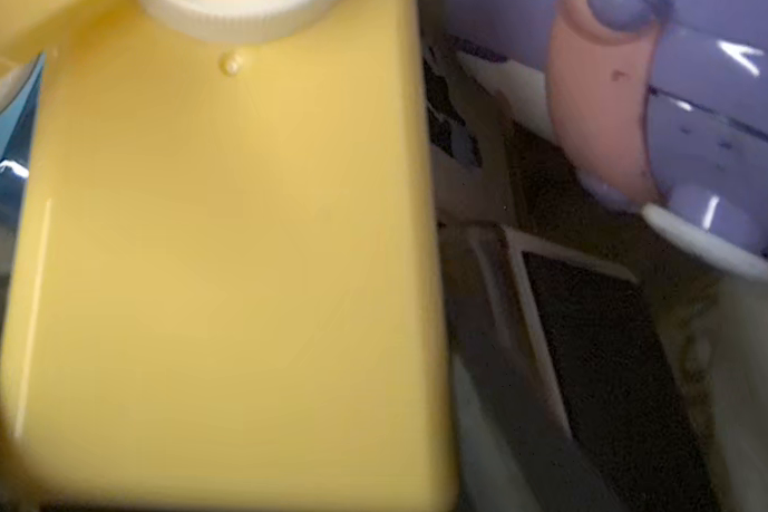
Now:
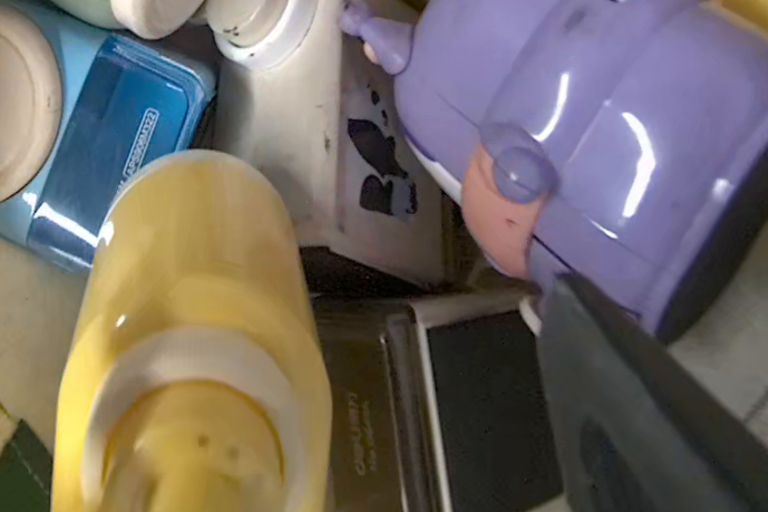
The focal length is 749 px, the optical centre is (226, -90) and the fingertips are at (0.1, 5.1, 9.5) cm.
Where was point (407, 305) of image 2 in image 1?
[493, 227]
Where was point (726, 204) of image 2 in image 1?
out of view
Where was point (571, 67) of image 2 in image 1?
out of view
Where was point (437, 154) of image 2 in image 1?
[507, 49]
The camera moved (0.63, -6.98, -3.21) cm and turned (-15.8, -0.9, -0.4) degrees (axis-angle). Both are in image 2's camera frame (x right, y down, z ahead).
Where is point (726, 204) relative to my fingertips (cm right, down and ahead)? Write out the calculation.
Match in image 1: out of view, so can't triangulate
Estimated depth ≈ 13.8 cm
Right of the camera ≈ 9.2 cm
Down from the camera ≈ 5.1 cm
From the fingertips = (right, down, depth) − fingertips = (9.2, 5.1, 13.8) − (0.1, 5.1, 9.5) = (9.1, 0.0, 4.3) cm
Between the fingers? no
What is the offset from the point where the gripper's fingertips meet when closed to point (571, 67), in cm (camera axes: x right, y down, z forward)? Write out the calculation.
Match in image 1: out of view, so can't triangulate
Estimated depth ≈ 15.3 cm
Right of the camera ≈ 7.1 cm
Down from the camera ≈ 3.0 cm
From the fingertips = (right, down, depth) − fingertips = (7.1, 3.0, 15.3) − (0.1, 5.1, 9.5) = (7.0, -2.1, 5.8) cm
Between the fingers? no
